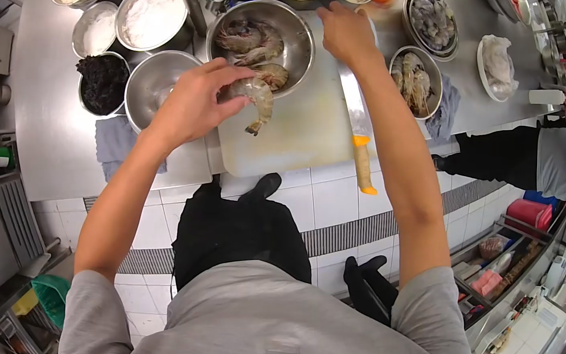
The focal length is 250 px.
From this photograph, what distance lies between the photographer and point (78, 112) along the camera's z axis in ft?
1.409

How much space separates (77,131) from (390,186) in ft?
2.194

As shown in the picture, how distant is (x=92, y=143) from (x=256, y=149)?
0.397 m

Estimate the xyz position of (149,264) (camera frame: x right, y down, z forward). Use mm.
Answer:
(-817, 577, 1330)

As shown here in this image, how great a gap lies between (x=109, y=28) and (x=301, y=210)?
1312 millimetres

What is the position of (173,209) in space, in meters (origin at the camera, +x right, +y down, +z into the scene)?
(-0.629, 0.201, 1.337)

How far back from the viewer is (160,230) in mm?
1337

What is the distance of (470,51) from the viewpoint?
599 millimetres

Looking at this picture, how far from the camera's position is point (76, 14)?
36.6 centimetres

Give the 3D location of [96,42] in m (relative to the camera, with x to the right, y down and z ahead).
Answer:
(-0.409, -0.289, 0.369)

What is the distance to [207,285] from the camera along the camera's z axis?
0.384 meters

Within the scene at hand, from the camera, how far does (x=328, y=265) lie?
158.8 cm

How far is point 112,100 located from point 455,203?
91.98 inches

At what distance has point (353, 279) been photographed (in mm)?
1457

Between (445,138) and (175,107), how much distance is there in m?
0.687

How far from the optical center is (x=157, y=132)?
0.262 metres

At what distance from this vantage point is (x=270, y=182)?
1348 millimetres
